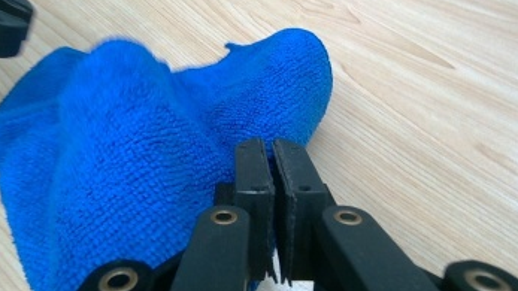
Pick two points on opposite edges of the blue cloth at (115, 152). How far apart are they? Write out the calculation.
Physical size ≈ 14.7 cm
Endpoints: (6, 212), (319, 42)
Apparent size = √((319 − 6)² + (212 − 42)²) = 356 px
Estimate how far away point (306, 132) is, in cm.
14.0
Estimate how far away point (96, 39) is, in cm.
23.0
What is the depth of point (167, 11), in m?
0.249
